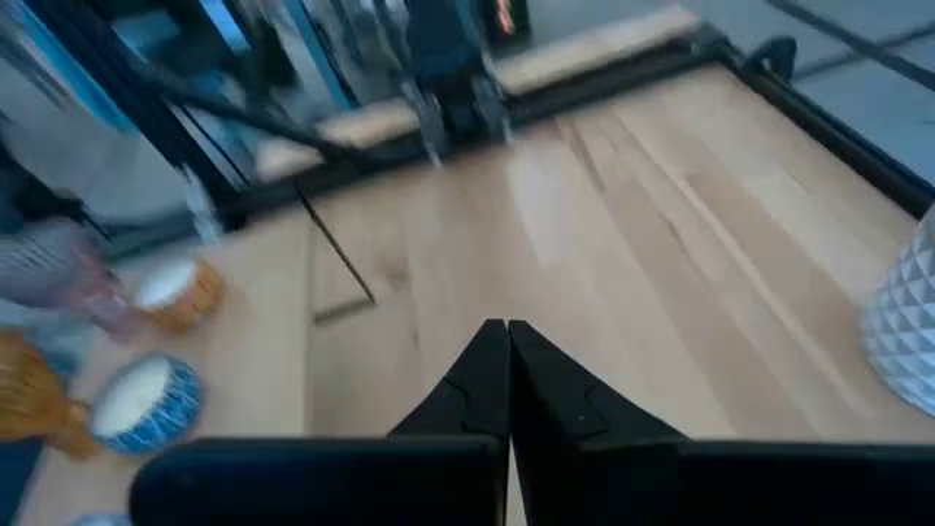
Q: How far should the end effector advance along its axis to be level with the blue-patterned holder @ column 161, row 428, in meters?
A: 0.141 m
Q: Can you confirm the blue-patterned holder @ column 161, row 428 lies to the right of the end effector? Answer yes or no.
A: No
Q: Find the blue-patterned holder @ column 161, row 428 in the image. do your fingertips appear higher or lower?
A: Higher
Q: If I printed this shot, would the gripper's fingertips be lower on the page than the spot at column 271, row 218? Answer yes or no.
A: Yes
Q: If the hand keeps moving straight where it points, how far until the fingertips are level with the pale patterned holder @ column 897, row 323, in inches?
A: 7.5 in
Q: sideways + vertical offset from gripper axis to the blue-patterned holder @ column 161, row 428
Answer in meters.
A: 0.200 m to the left, 0.144 m down
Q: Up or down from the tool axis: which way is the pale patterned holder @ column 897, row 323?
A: Down
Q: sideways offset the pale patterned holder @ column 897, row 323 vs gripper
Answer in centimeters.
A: 28.5 cm to the right
